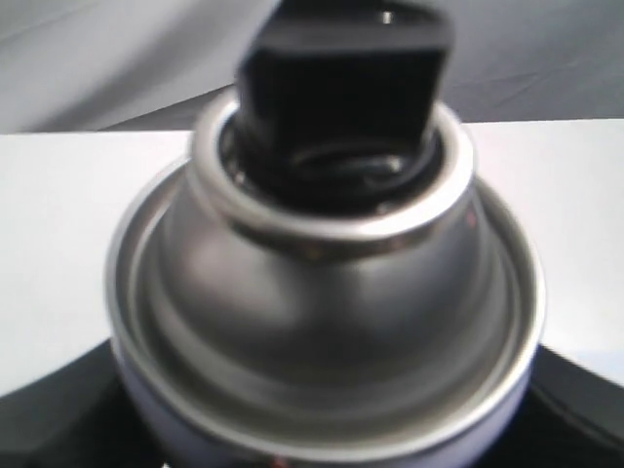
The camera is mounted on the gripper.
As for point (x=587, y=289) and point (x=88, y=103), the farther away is point (x=88, y=103).
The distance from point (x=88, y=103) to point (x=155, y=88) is 0.106 m.
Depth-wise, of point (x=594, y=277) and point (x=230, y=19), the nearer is point (x=594, y=277).
